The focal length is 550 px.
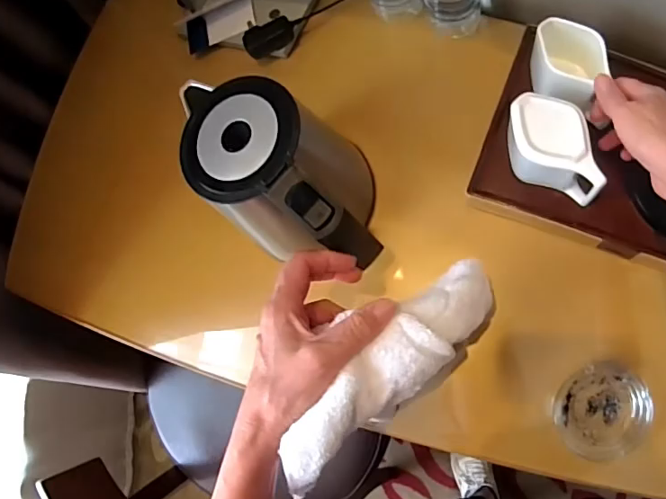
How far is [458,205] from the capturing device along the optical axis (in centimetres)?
58.5

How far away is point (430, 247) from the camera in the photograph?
0.578m

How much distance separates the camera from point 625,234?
51.9 cm

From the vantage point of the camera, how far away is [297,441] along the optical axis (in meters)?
0.373

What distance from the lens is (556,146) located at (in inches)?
17.90

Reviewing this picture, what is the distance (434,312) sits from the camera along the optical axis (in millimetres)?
410

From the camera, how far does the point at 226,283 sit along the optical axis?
0.921 metres
